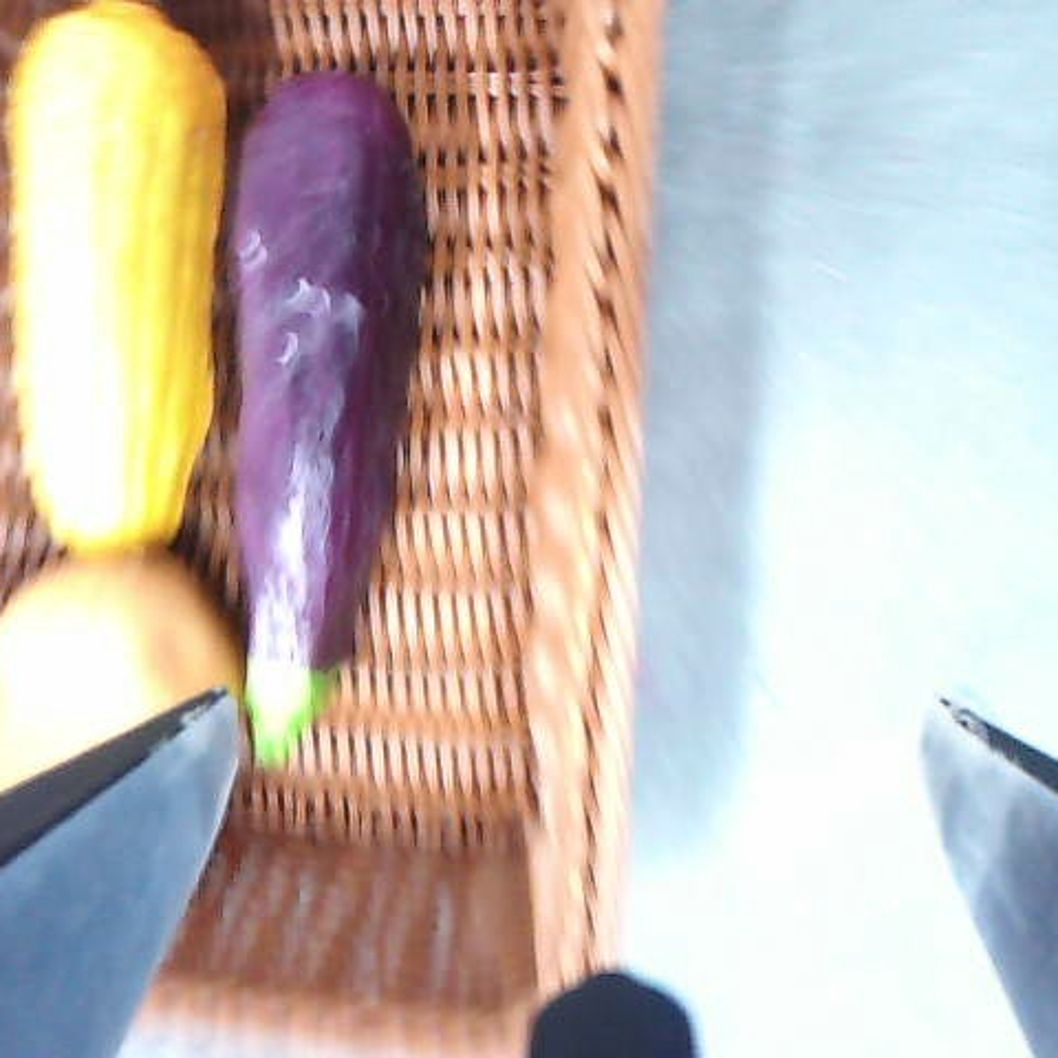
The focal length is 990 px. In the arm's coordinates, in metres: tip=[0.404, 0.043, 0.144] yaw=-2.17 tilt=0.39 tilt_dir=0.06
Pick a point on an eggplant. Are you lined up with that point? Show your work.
Eggplant: at (318, 373)
Going straight down, the gripper lands at: (717, 595)
Gap right in the picture ≈ -0.081 m
Gap up in the picture ≈ 0.053 m
Picture right, in the arm's axes = (cos(yaw), sin(yaw)) = (cos(-2.17), sin(-2.17)) = (-0.564, -0.826)
Picture up, in the arm's axes = (-sin(yaw), cos(yaw)) = (0.826, -0.564)
Move = gap right * picture right + gap up * picture up = -0.081 * (-0.564, -0.826) + 0.053 * (0.826, -0.564) = (0.089, 0.037) m
New position = tip + move = (0.404, 0.043) + (0.089, 0.037) = (0.493, 0.080) m
Distance to move = sqrt(0.089^2 + 0.037^2) = 0.096 m
Lined up (within 0.02 m)? 0.096 >= 0.02, so no
